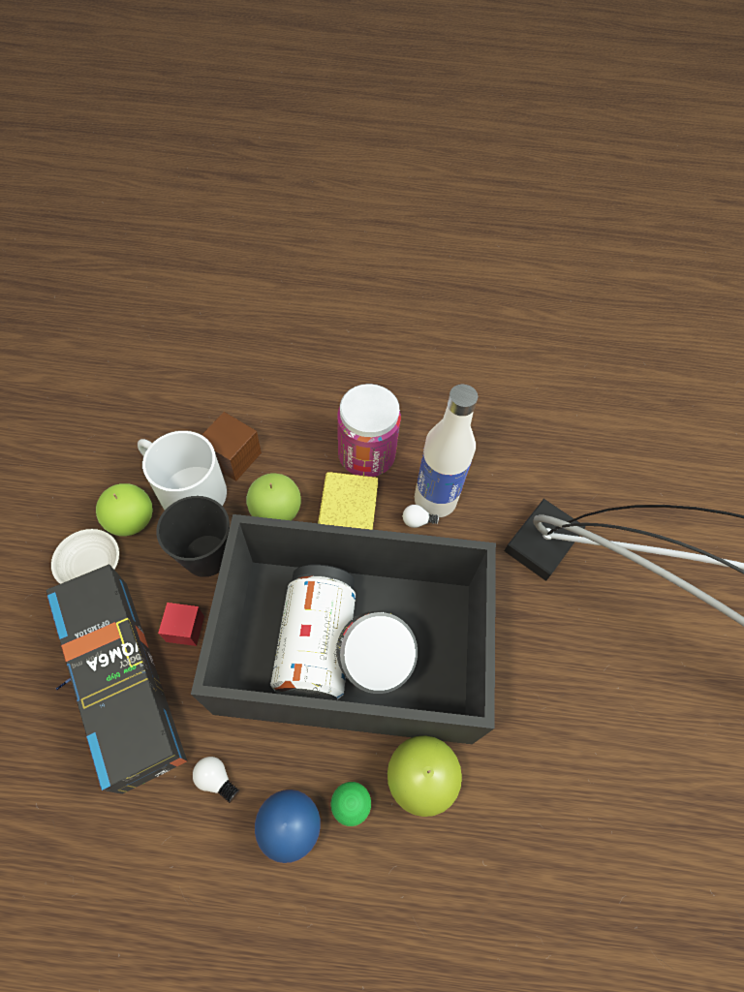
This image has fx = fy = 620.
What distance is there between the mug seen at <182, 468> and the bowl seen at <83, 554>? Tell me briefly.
Around 16.9 centimetres, point to point.
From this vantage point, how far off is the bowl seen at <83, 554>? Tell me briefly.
Roughly 80.3 centimetres.
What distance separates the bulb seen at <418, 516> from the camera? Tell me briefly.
It's 82.1 centimetres away.
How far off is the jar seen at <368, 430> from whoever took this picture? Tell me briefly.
That's 78.1 centimetres.
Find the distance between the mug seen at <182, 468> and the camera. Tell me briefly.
86.7 centimetres.
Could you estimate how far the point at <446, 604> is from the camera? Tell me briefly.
Roughly 79.2 centimetres.
